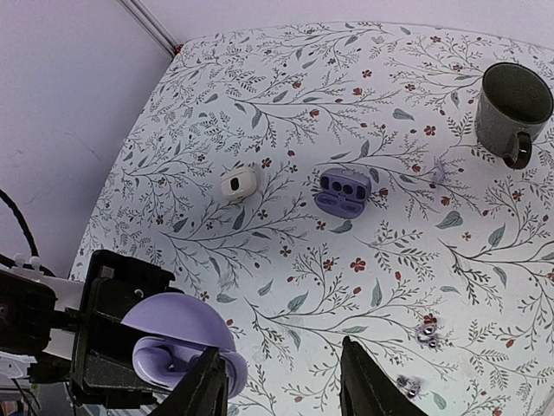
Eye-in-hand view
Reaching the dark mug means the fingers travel 297 mm right, 88 mm up and 234 mm forward.
